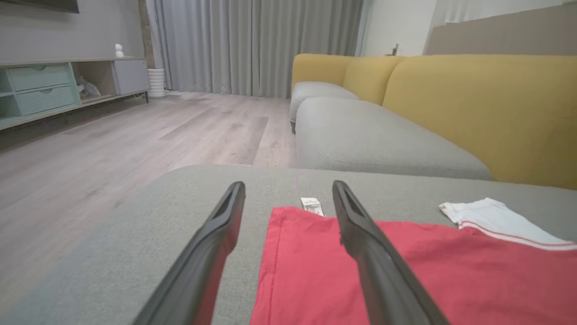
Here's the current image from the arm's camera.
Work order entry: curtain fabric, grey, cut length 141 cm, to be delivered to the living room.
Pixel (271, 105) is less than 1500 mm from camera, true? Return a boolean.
False

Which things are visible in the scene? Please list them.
Sofa, red cloth, white cloth, curtains, low cabinet, gripper fingers

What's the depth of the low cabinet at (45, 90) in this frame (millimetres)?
1409 mm

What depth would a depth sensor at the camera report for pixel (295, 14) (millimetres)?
3163 mm

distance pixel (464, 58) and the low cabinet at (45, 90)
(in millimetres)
2474 mm

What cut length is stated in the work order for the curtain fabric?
141 cm

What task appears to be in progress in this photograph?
The gripper appears to be handling cloth items laid on a cushioned seat.

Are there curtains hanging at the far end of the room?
Yes, grey curtains.

